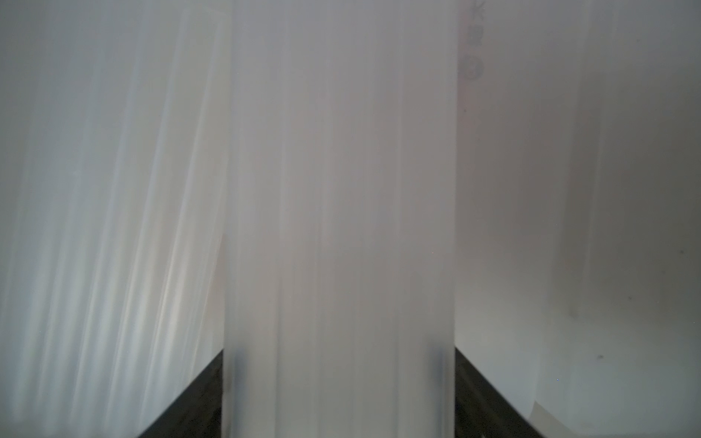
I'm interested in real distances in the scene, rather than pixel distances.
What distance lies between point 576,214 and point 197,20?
0.621 ft

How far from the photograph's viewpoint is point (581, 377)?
0.13 m

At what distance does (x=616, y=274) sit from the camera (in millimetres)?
126

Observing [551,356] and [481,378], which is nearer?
[481,378]

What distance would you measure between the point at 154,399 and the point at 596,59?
0.25m

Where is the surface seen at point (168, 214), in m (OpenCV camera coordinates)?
(-0.084, -0.002, 0.110)

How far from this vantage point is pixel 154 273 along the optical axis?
11.2cm

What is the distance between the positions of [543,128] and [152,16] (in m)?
0.18

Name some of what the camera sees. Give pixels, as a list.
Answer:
- frosted white pencil case (340, 229)

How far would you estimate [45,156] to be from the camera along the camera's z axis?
0.10 m

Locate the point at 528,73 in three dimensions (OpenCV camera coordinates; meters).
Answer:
(0.079, -0.060, 0.114)

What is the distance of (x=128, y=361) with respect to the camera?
11.3cm

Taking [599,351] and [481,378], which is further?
[599,351]

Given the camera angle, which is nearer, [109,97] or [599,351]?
[109,97]

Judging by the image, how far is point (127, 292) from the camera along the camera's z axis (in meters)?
0.11

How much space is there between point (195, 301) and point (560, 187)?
0.18 metres

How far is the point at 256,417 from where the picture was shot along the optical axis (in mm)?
64

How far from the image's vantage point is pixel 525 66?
114 mm
